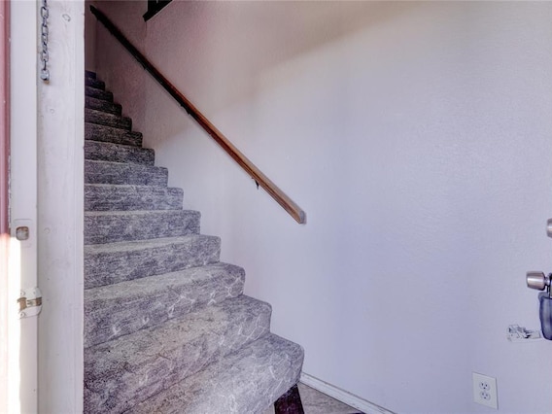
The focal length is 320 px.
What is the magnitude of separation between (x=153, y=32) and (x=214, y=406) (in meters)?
2.92

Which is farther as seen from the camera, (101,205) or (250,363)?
(101,205)

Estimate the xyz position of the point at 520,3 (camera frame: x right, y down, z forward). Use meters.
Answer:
(0.86, -0.71, 1.09)

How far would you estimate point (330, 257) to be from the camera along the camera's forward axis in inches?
63.0

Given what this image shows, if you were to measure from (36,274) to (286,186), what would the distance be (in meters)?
1.38

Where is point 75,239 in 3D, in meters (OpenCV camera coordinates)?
(-0.33, 0.05, 0.53)

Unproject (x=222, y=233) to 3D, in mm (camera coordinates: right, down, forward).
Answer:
(-371, 184, 2203)

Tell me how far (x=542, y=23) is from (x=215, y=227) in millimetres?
1953

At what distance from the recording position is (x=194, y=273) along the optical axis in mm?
1934

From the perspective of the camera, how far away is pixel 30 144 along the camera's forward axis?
0.48 meters

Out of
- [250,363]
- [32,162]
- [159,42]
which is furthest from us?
[159,42]

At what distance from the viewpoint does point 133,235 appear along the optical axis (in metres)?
2.04

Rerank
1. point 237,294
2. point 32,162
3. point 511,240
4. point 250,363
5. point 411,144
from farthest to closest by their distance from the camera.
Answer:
point 237,294
point 250,363
point 411,144
point 511,240
point 32,162

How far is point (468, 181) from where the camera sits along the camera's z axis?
1.21 m

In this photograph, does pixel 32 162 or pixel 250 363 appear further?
pixel 250 363

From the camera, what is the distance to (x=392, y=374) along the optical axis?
4.62 feet

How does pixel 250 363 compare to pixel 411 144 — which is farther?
pixel 250 363

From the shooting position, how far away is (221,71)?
219cm

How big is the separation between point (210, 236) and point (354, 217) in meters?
1.12

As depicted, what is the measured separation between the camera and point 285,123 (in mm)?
1785

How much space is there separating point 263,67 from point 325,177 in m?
0.80

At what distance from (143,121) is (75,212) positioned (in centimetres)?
271

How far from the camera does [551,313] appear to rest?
2.12 feet
